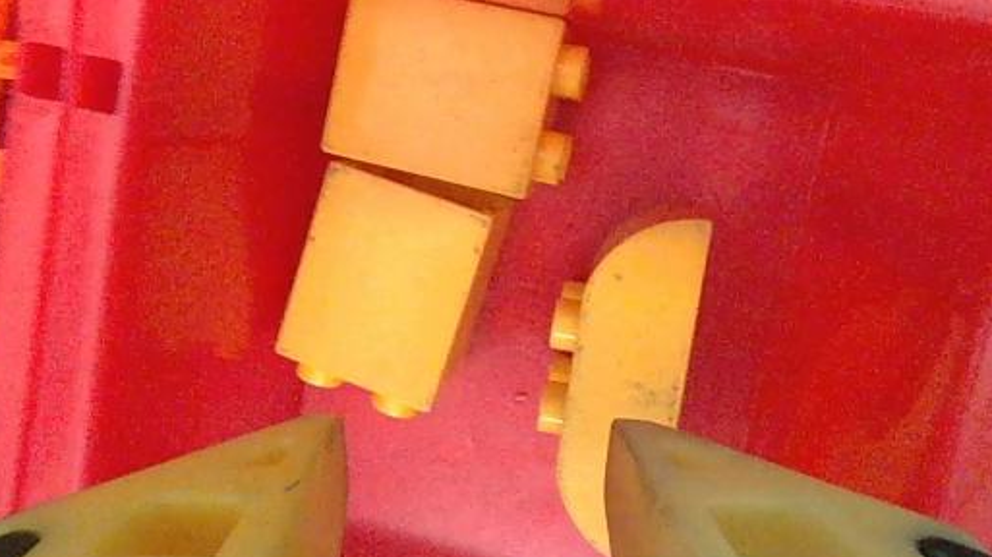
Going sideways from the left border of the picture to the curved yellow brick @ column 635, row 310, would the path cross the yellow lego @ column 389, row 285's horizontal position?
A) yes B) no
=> A
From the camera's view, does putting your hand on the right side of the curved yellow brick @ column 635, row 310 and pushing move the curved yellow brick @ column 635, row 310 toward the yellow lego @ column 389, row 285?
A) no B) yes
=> B
